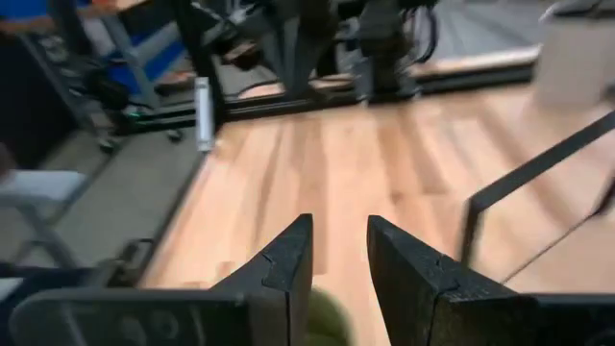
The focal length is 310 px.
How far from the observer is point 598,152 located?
434 millimetres

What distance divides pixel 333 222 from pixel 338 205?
33mm

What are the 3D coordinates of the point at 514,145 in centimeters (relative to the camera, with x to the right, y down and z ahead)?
(31.2, -4.6, 47.5)

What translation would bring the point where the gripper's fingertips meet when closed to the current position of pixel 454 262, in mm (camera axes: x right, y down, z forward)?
(21, 1, -41)

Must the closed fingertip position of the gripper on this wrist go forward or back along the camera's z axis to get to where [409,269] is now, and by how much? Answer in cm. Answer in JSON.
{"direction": "back", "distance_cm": 4.2}

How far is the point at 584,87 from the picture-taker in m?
0.494

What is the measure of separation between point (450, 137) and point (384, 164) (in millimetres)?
127

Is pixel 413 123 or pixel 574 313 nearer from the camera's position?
pixel 574 313

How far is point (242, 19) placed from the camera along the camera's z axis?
263mm

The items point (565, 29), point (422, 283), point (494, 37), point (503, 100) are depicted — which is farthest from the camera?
point (494, 37)

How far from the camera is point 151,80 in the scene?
2534 millimetres

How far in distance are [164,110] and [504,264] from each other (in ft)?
2.452

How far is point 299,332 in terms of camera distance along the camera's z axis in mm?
75

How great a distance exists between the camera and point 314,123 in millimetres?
623

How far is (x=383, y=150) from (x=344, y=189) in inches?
4.46

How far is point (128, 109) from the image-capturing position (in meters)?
0.724

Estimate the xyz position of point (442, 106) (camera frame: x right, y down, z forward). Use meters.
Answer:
(0.252, -0.133, 0.597)

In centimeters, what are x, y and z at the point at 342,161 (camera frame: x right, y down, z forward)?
(5.1, -2.2, 51.3)

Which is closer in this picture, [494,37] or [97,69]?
[97,69]

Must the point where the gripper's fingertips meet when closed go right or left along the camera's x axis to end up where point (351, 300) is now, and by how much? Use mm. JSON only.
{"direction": "right", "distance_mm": 30}

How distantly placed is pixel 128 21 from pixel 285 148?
8.456ft

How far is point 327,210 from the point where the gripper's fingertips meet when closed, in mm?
321

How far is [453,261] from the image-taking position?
69 millimetres

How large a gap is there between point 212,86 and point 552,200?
2.016 feet

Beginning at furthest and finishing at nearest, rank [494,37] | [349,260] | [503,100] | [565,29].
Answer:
[494,37], [503,100], [565,29], [349,260]

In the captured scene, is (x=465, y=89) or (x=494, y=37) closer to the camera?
(x=465, y=89)

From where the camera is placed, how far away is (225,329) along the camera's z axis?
3.5 cm
